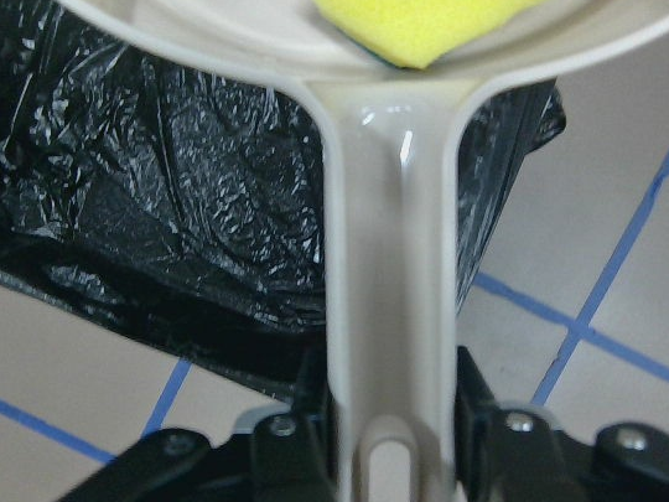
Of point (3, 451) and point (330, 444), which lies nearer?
point (330, 444)

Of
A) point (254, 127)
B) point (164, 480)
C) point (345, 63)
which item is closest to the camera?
point (164, 480)

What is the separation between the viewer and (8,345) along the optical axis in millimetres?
410

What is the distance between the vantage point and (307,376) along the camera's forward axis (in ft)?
0.448

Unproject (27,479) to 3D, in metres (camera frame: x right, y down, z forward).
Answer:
(-0.219, 0.163, 0.408)

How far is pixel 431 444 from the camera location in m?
0.134

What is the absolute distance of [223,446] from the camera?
0.354 ft

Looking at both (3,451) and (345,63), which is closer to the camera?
(345,63)

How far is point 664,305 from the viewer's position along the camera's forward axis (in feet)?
1.343

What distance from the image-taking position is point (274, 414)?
4.47 inches

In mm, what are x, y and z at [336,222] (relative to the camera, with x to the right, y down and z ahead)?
(0, -7, 135)

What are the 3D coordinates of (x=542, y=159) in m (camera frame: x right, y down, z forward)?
(0.149, -0.066, 0.411)

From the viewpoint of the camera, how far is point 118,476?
0.094 m

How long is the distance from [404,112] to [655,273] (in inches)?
13.90

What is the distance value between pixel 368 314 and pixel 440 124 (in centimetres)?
4.7

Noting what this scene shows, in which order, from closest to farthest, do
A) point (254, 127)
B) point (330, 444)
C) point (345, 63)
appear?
point (330, 444), point (345, 63), point (254, 127)

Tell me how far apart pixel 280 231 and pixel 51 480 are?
0.800 feet

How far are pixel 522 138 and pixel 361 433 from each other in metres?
0.285

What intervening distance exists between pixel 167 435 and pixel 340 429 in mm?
44

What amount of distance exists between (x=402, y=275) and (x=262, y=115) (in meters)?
0.275

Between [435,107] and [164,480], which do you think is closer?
[164,480]

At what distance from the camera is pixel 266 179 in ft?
1.263

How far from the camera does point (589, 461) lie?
10.6 cm
